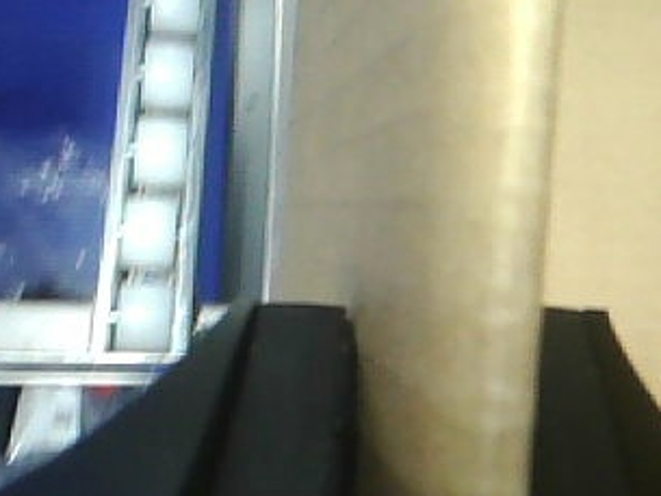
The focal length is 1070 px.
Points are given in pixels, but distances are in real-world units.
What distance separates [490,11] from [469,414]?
0.104 ft

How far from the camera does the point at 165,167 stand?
473 millimetres

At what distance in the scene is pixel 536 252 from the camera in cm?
8.2

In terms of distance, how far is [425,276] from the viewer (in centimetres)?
9.1

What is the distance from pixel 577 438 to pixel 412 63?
0.036 meters

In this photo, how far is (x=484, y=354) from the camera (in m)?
0.083

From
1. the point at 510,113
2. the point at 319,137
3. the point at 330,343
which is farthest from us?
the point at 319,137

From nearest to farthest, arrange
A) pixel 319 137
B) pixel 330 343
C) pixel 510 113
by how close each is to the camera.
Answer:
1. pixel 510 113
2. pixel 330 343
3. pixel 319 137

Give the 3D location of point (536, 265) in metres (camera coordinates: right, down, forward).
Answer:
(0.016, 0.001, 0.082)

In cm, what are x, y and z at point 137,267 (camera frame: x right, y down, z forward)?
(-8.2, 0.8, 46.4)

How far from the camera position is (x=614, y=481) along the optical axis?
87mm

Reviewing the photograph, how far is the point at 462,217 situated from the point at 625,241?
25.4 cm

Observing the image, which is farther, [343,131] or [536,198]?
[343,131]

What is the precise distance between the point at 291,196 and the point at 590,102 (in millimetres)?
168

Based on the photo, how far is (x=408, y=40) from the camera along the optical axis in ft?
0.325

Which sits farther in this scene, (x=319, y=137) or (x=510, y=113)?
(x=319, y=137)

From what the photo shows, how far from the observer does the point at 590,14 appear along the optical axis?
0.319 meters

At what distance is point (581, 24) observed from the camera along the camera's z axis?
12.55 inches

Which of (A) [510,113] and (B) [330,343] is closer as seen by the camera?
(A) [510,113]

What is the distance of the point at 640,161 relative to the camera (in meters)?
0.327

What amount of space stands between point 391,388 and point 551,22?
0.118ft

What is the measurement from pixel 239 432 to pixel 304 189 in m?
0.073

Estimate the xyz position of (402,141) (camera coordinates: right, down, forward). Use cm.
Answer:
(0.7, -1.0, 9.9)
